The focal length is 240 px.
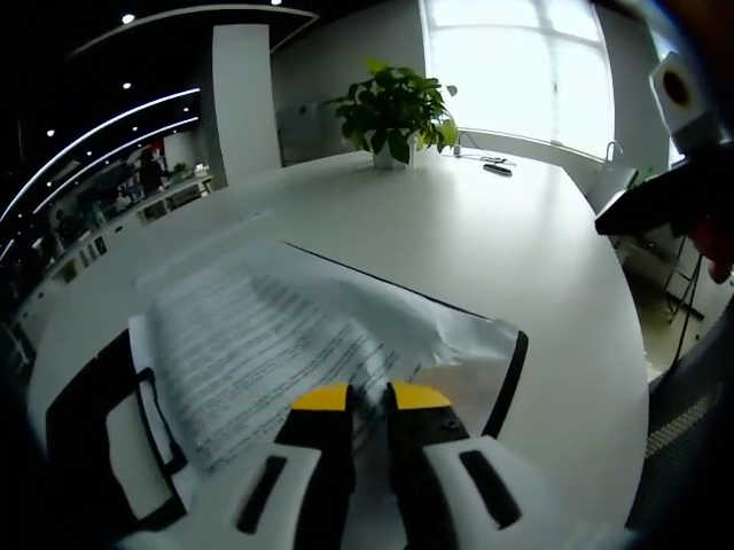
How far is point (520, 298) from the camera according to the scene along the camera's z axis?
0.179m

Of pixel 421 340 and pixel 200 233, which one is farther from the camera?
pixel 200 233

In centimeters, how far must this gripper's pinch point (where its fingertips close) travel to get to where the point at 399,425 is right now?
4.7

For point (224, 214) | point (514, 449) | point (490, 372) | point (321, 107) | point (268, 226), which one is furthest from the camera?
point (321, 107)

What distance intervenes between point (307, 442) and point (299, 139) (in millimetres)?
3461

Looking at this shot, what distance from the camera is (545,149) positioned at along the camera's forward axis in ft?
4.711

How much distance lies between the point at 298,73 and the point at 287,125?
0.833 m

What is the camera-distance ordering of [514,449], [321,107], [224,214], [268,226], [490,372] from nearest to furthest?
[514,449]
[490,372]
[268,226]
[224,214]
[321,107]

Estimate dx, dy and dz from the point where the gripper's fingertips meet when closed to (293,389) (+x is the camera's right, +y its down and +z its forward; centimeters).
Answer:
(-4.6, 0.4, 0.2)

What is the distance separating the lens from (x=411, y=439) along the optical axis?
62 mm

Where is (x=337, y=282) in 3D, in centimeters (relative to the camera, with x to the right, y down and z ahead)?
(-2.7, 0.6, 20.1)

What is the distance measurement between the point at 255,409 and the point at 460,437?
4.07 inches

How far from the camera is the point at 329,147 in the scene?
2.697m

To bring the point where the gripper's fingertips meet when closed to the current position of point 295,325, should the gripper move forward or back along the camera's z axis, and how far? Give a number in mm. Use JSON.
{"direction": "forward", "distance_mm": 45}

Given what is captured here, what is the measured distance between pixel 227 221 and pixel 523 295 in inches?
19.37

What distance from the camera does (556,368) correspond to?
117 mm

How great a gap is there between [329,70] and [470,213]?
3127 mm

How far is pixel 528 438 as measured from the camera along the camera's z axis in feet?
0.283

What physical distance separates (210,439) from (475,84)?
2.534 m

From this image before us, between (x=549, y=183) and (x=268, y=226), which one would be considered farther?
(x=549, y=183)

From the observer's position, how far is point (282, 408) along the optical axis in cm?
10.7

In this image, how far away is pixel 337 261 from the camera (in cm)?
24.6

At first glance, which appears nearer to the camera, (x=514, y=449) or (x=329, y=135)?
(x=514, y=449)

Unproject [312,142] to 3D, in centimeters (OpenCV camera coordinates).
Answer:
(-75.2, -172.0, 274.0)

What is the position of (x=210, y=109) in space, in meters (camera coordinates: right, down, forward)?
(-1.739, -1.801, 1.717)

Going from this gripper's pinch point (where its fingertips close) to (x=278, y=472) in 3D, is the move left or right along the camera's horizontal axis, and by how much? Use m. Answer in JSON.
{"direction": "left", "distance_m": 0.030}

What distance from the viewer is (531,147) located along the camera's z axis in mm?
1506
